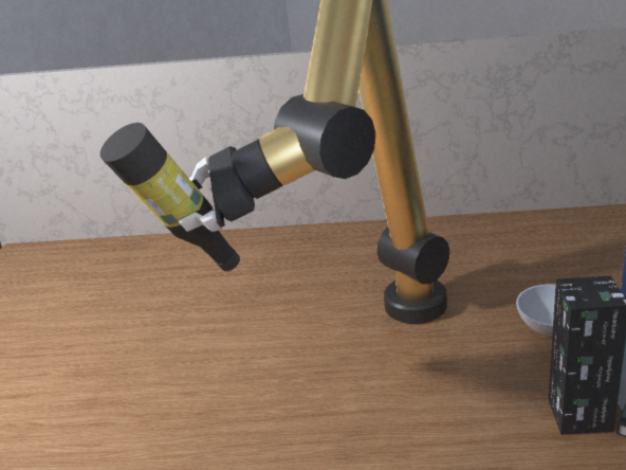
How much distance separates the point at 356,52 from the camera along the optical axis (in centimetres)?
81.2

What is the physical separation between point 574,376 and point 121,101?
3.472 ft

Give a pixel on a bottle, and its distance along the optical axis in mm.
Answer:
[164,188], 780 mm

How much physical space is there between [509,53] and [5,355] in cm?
109.5

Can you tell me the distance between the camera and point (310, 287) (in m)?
1.284

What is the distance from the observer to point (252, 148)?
31.31 inches

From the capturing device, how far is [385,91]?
0.944 meters

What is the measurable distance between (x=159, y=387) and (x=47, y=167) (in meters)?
0.688

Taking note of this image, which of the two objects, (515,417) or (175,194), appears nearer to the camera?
(175,194)

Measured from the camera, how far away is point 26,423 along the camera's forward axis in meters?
1.029

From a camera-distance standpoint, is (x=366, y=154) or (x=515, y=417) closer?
(x=366, y=154)

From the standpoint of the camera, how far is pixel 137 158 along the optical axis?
0.747m

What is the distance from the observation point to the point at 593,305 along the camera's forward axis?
2.558 ft

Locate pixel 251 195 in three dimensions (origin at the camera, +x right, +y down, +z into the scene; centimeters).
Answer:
(-7.3, -4.7, 80.8)

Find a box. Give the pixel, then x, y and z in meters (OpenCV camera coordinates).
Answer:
(587, 354), at (0.341, 0.148, 0.807)

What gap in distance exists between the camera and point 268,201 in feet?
4.971

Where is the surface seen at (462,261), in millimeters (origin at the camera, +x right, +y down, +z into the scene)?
(295, 53, 1303)

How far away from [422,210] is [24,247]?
38.94 inches
